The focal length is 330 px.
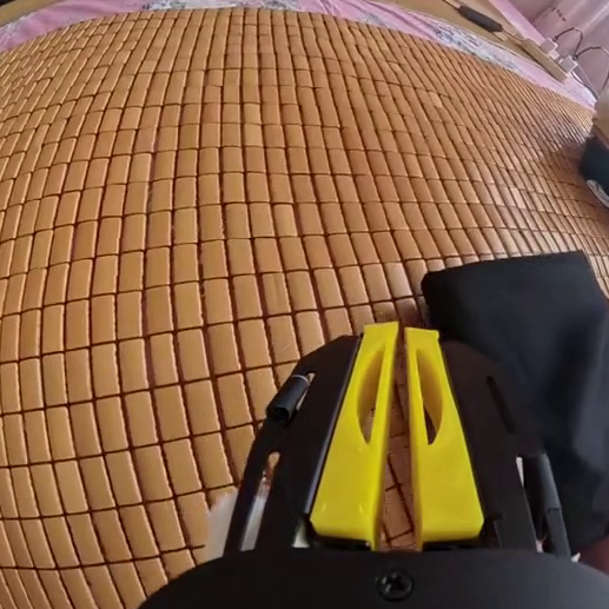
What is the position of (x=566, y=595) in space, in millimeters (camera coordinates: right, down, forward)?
(38, 49, 28)

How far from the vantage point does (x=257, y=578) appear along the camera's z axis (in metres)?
0.047

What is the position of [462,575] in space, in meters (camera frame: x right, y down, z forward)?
(0.023, 0.045, 0.039)

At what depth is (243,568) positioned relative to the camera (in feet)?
0.163

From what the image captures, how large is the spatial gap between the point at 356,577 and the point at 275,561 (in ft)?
0.050

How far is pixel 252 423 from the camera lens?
0.291m

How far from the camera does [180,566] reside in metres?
0.232

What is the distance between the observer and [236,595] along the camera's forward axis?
0.148ft

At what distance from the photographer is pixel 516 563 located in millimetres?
37

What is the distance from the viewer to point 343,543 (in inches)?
2.31

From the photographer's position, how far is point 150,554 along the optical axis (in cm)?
23.3

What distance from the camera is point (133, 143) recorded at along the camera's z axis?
38.9cm

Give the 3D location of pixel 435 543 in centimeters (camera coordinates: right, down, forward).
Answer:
(2.3, 4.9, 5.3)
